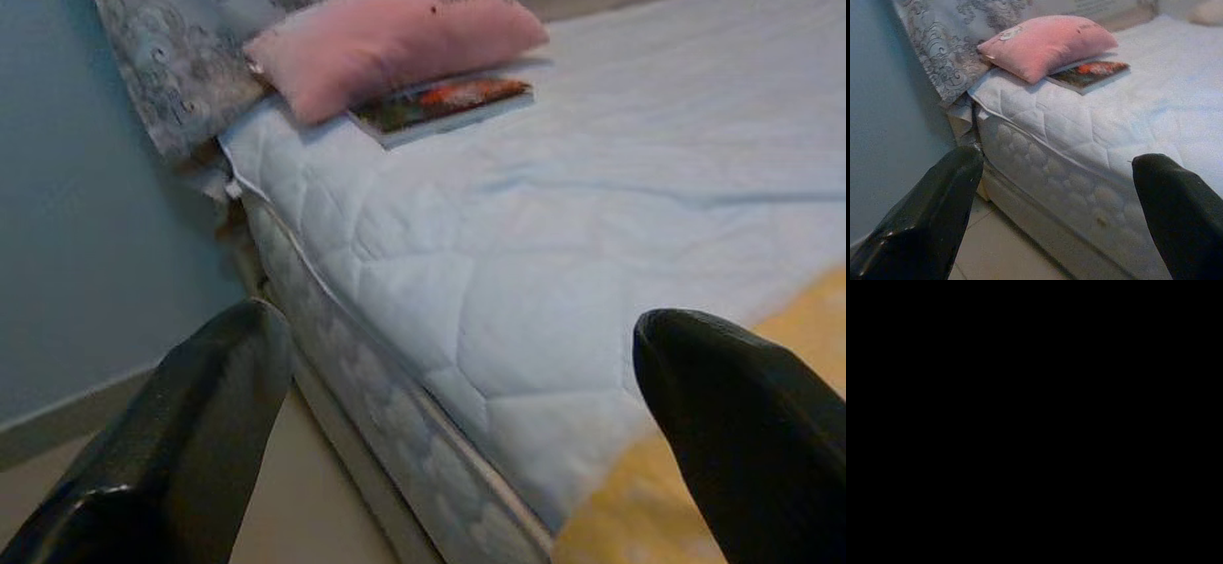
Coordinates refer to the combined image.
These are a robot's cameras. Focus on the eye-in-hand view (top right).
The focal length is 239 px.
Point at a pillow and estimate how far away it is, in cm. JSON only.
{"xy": [1046, 43], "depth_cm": 67.0}
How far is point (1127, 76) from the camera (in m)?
0.65
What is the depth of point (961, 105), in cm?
78.1
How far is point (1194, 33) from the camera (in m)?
0.95
